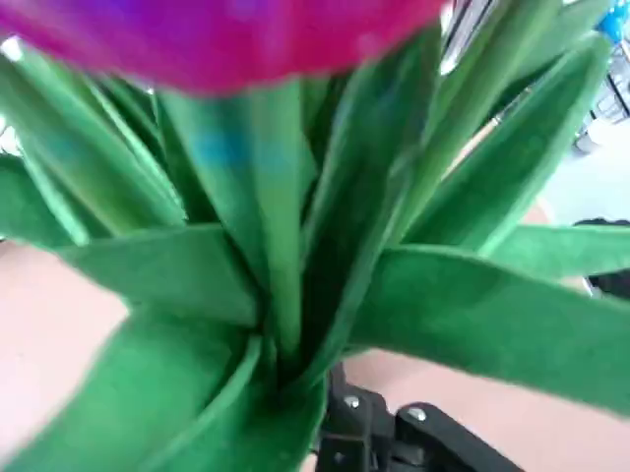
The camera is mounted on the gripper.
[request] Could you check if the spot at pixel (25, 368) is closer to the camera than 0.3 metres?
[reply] No.
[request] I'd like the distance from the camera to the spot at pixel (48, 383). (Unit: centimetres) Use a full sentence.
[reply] In this image, the depth of the spot at pixel (48, 383) is roughly 60.3 centimetres.
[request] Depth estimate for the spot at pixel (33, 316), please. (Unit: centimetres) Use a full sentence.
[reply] In this image, the depth of the spot at pixel (33, 316) is roughly 62.1 centimetres.
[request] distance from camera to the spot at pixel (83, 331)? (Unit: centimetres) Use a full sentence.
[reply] In camera coordinates, the spot at pixel (83, 331) has a depth of 61.5 centimetres.
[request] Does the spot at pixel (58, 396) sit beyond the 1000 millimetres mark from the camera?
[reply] No.
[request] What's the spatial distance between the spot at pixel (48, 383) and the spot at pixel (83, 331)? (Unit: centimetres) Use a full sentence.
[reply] The distance from the spot at pixel (48, 383) to the spot at pixel (83, 331) is 9.4 centimetres.
